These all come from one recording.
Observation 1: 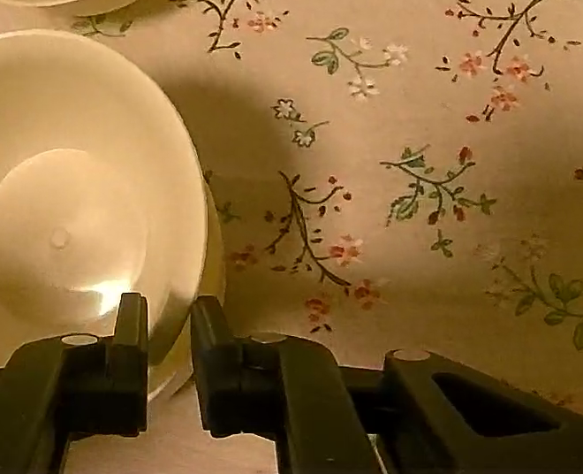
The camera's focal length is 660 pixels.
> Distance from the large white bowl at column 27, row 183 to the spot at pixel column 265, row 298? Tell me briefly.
roughly 9.3 cm
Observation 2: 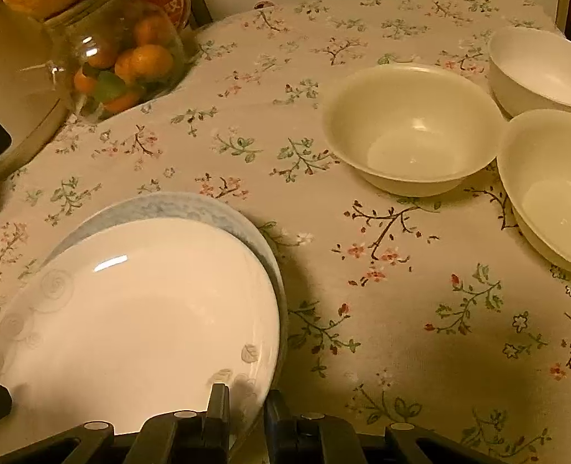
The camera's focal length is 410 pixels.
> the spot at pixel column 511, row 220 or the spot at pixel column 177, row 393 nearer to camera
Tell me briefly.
The spot at pixel column 177, row 393.
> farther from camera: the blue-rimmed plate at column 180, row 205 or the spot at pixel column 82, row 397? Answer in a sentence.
The blue-rimmed plate at column 180, row 205 lies farther out.
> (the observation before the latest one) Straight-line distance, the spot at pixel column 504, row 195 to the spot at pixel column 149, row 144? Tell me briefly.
13.7 cm or so.
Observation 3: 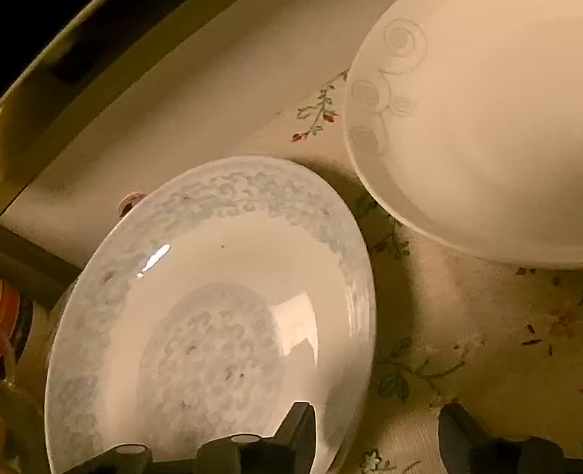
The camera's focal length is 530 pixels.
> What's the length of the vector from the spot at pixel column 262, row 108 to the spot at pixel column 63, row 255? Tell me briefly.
Just about 16.7 cm.
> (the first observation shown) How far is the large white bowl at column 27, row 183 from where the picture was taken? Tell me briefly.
18.7 cm.
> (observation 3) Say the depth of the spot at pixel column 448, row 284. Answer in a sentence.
I'd say 17.5 cm.
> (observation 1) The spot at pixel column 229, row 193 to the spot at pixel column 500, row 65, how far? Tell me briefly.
Approximately 12.1 cm.
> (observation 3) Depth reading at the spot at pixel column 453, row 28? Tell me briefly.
Roughly 22.0 cm from the viewpoint.
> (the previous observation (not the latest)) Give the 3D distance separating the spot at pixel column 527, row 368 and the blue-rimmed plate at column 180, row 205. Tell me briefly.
Somewhere around 19.9 cm.
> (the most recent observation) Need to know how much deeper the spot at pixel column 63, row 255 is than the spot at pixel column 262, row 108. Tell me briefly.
4.9 cm farther.
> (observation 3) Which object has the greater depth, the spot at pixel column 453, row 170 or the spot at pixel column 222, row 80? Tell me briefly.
The spot at pixel column 222, row 80, I'd say.
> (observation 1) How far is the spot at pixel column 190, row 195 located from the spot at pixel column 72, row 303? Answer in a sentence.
The distance is about 6.1 cm.
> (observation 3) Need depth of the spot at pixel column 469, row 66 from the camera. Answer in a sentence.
I'd estimate 21.8 cm.
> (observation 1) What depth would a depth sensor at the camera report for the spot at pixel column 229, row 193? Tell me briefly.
Approximately 24.9 cm.
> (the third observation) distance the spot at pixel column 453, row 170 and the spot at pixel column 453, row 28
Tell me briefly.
About 7.5 cm, straight-line.
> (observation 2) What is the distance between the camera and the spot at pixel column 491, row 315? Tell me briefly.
Estimated at 20.0 cm.
